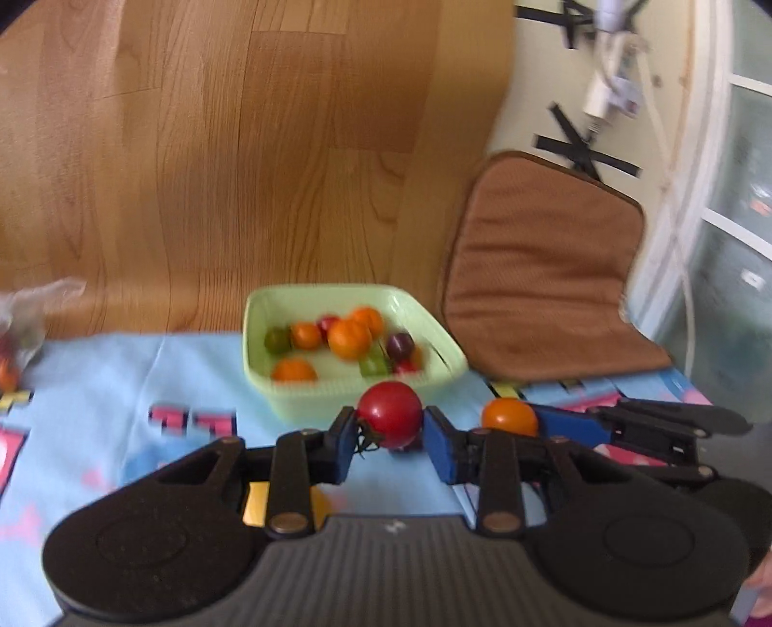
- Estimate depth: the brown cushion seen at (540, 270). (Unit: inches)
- 18.4 inches
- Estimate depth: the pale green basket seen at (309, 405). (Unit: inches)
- 9.4 inches
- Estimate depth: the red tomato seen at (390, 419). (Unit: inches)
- 5.5 inches
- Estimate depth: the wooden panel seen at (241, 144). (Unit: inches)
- 11.4 inches
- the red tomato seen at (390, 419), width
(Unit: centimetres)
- 2.4 centimetres
